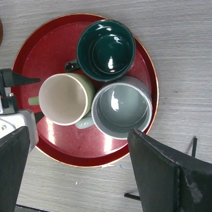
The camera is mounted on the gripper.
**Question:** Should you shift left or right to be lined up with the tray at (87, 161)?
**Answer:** right

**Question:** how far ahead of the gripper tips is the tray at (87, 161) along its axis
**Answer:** 0.094 m

